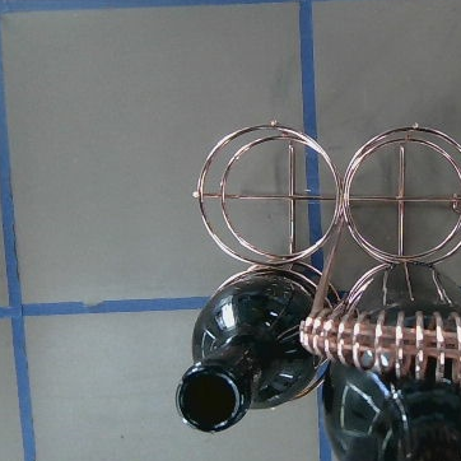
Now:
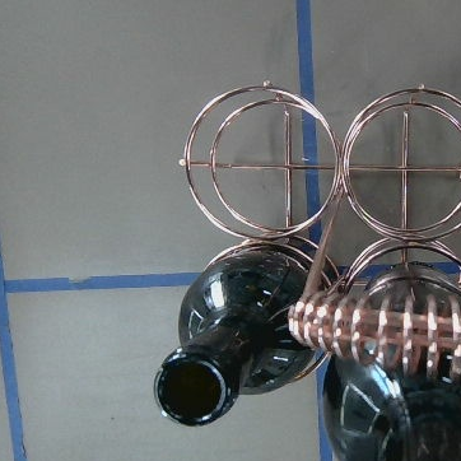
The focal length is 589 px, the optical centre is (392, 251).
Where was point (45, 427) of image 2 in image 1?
[56, 445]
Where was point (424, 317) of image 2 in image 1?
[414, 330]
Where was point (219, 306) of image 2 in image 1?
[230, 326]
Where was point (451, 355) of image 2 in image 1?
[437, 363]
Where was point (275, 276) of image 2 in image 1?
[281, 299]
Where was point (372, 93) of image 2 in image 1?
[371, 129]
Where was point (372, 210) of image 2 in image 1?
[370, 238]
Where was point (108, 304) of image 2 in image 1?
[120, 327]
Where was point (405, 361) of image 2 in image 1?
[398, 368]
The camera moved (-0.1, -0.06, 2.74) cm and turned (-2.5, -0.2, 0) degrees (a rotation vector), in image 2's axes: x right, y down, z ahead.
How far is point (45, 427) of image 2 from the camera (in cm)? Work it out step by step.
Match in image 1: (56, 445)
Lens distortion: small
Without the rotation = (56, 445) rotated by (2.5, 0.2, 0) degrees = (63, 417)
Shift in x = 63 − 45 = 18 px
Pixels from centre = 63 − 392 = -329 px
Depth = (focal length × move right − pixels from centre × move ahead) ÷ shift = (589 × (-0.1) − (-329) × 2.74) ÷ 18 = (-58.9 − (-901.46)) ÷ 18 = 842.56 ÷ 18 = 46.8 cm
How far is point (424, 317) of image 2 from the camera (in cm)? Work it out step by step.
Match in image 1: (414, 330)
Lens distortion: small
Without the rotation = (414, 330) rotated by (2.5, 0.2, 0) degrees = (416, 304)
Shift in y = 304 − 317 = -13 px
Pixels from centre = 304 − 251 = 53 px
Depth = (focal length × move down − pixels from centre × move ahead) ÷ shift = (589 × (-0.06) − 53 × 2.74) ÷ (-13) = (-35.34 − 145.22) ÷ (-13) = -180.56 ÷ (-13) = 13.9 cm
